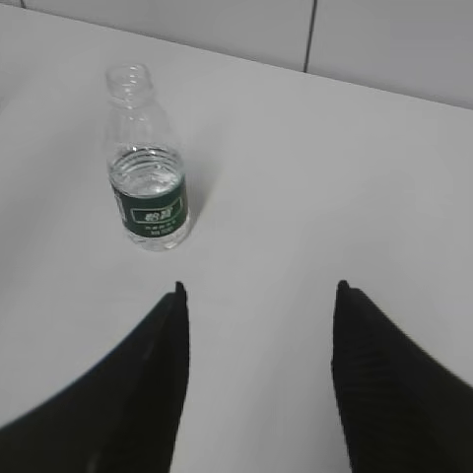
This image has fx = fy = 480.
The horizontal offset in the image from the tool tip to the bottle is 8.4cm to the left.
